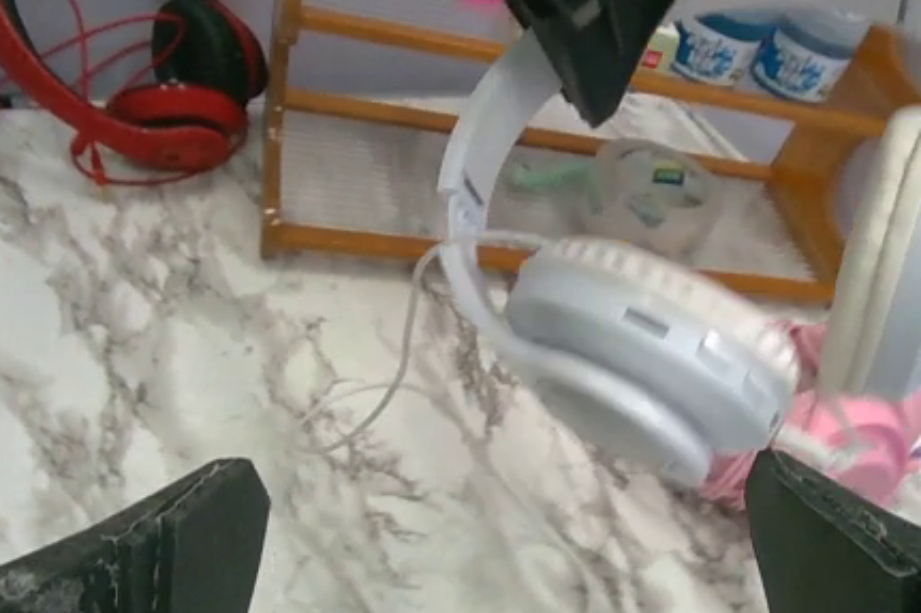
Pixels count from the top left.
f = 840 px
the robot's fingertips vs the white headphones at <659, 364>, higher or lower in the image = lower
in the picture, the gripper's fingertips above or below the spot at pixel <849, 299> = below
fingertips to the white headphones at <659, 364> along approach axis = 0.06 m
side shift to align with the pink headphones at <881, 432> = right by 0.21 m
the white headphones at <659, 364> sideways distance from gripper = right by 0.04 m
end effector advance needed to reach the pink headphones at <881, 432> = 0.21 m
